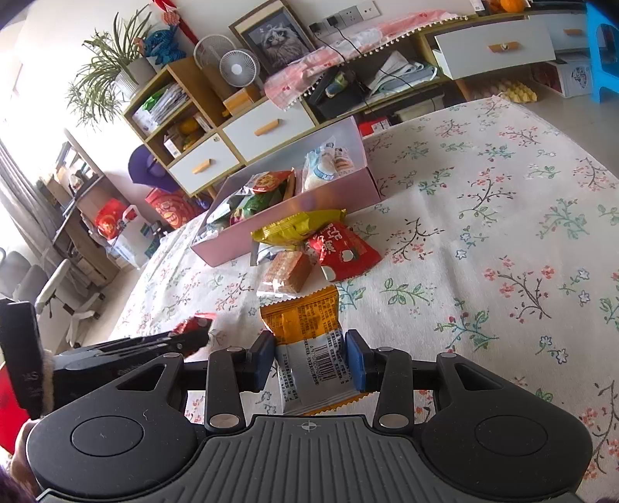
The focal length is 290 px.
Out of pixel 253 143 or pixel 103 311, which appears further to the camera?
pixel 103 311

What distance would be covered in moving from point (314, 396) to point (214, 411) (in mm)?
67

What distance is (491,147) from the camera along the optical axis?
0.862 ft

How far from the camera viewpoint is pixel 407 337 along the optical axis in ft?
0.60

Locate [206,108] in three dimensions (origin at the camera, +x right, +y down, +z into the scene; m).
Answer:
(-0.458, -0.695, 1.067)

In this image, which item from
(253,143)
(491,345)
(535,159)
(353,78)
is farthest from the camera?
(253,143)

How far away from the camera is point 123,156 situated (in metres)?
1.51

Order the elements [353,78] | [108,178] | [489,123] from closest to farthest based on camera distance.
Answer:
[489,123], [353,78], [108,178]

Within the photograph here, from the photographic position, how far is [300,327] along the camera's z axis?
136mm

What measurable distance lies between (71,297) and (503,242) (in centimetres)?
289.8

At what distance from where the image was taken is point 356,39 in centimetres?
82.5

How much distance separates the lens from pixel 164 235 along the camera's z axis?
170.7 cm

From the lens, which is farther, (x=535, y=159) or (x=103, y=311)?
(x=103, y=311)

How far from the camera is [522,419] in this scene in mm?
47

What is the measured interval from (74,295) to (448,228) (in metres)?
2.88

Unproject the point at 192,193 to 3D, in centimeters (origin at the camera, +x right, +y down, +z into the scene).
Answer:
(-61.2, -38.2, 137.6)

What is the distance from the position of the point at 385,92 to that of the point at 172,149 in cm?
101.2

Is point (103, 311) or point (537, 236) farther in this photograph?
point (103, 311)

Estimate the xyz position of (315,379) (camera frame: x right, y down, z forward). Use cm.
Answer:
(0.2, 5.0, 12.2)

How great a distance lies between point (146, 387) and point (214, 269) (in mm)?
327

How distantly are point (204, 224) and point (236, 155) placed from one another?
0.93m

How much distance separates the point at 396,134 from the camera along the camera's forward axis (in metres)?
0.39

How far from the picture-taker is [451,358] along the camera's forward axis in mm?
83
